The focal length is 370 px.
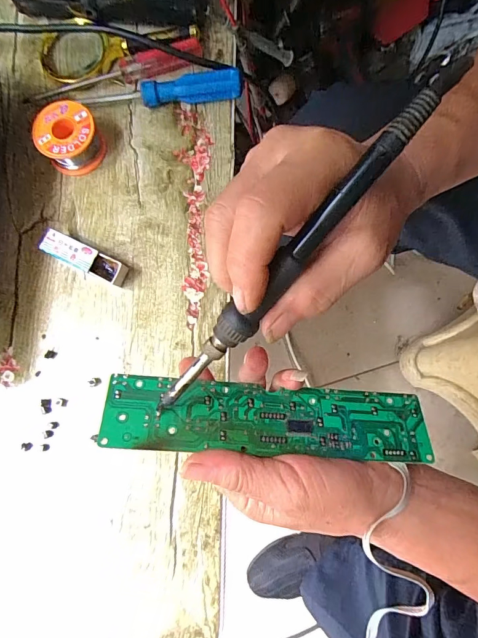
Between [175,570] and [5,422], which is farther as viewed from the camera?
[5,422]

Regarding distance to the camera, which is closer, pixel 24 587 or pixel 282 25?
pixel 24 587

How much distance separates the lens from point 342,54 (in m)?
0.712

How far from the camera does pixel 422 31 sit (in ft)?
2.478

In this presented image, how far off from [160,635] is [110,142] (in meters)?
0.415

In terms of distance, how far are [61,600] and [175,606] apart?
0.291 feet

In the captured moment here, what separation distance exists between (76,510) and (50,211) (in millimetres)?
260

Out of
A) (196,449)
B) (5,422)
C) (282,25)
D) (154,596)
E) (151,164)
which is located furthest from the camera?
(282,25)

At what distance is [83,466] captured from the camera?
301mm

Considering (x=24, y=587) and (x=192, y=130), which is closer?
(x=24, y=587)

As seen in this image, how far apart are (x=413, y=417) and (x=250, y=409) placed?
111 millimetres

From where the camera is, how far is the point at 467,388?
632mm

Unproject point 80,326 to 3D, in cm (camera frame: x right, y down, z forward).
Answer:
(-13.7, 0.7, 32.1)

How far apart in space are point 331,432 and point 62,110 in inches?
13.54

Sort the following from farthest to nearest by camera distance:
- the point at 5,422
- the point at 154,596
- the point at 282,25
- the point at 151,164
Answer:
the point at 282,25
the point at 151,164
the point at 5,422
the point at 154,596

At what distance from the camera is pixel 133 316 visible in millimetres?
321

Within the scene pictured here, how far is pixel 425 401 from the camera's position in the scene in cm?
75.7

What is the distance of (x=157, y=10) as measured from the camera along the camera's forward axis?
35.2 centimetres

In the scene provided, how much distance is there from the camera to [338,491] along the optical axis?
213mm

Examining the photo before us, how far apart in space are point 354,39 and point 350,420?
2.474 feet

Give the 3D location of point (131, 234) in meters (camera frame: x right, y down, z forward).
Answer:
(-0.096, -0.075, 0.334)

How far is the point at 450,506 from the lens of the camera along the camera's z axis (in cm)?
23.0

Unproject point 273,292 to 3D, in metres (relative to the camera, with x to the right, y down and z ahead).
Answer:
(0.017, -0.013, 0.185)
